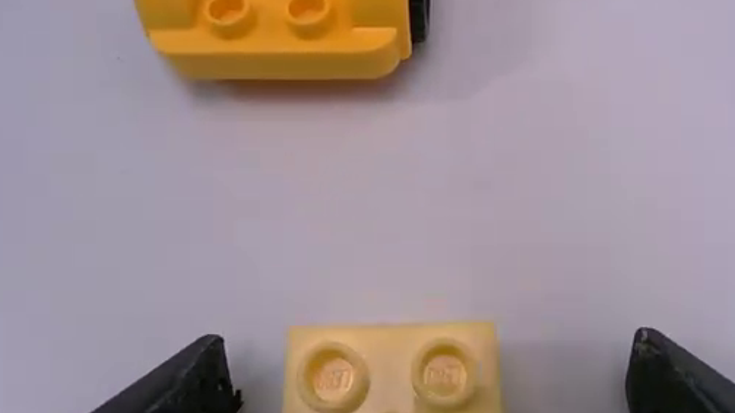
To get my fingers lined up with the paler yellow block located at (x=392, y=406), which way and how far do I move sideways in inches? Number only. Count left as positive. 0.2
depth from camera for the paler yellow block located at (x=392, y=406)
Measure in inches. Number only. 3.1
